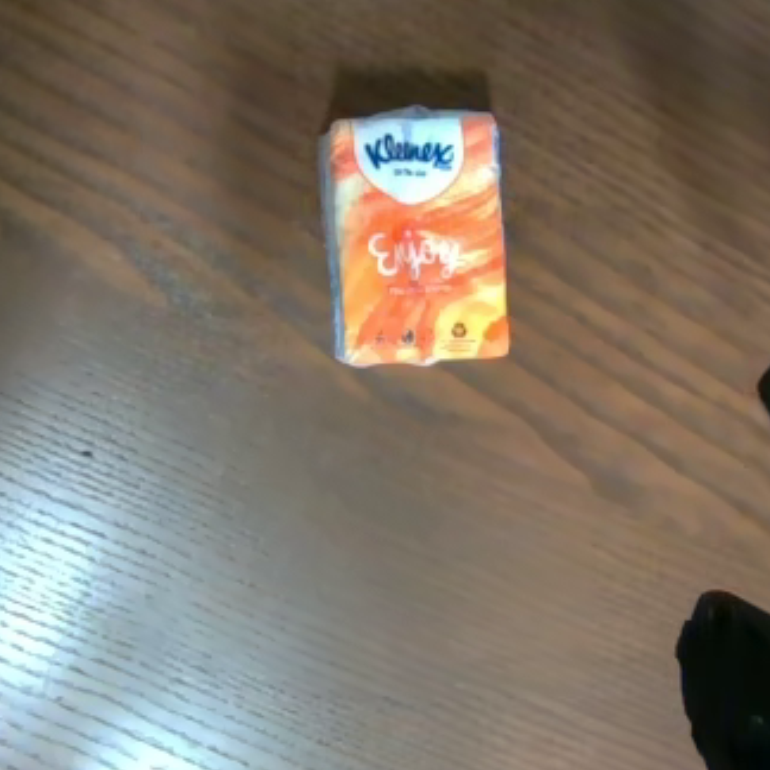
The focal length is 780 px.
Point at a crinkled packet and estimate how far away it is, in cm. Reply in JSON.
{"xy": [407, 160], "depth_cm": 23.1}
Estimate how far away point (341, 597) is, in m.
0.271
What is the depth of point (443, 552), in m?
0.273
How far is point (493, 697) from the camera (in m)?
0.280
